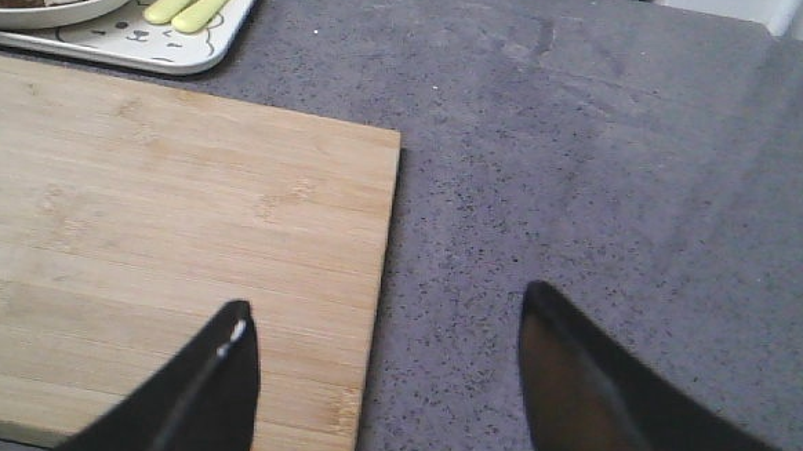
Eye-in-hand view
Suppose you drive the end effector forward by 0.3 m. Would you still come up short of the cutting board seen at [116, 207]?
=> No.
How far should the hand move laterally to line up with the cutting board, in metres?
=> Roughly 0.146 m to the left.
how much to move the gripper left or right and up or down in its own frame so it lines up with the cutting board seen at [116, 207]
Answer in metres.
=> You'd move 0.146 m to the left and 0.083 m down.
